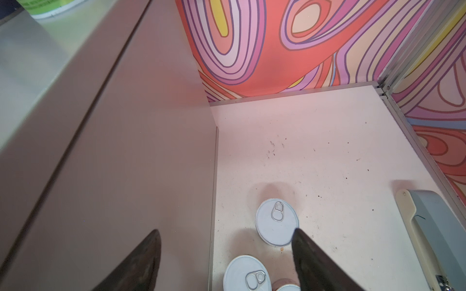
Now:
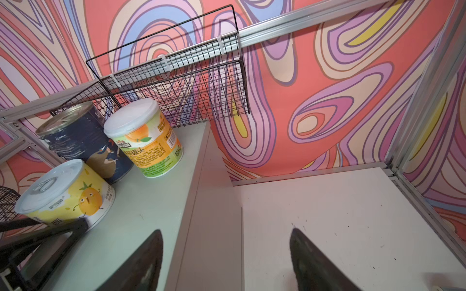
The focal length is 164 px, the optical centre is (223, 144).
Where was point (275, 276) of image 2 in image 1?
[249, 188]
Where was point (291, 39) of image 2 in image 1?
out of view
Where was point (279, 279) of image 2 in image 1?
[252, 191]
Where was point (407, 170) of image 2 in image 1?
[397, 90]
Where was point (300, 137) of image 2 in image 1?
[294, 41]
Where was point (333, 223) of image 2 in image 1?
[313, 140]
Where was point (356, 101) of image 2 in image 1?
out of view
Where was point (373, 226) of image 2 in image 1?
[353, 142]
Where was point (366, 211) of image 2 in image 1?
[349, 128]
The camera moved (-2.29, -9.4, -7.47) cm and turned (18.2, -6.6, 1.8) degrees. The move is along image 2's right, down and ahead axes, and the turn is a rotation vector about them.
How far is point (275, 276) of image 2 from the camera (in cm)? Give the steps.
Match in image 1: (249, 188)
Lens distortion: small, but non-square pixels can throw off triangulation
Depth ≈ 40.4 cm
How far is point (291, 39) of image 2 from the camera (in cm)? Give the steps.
Match in image 1: out of view, so can't triangulate
Depth ≈ 37.3 cm
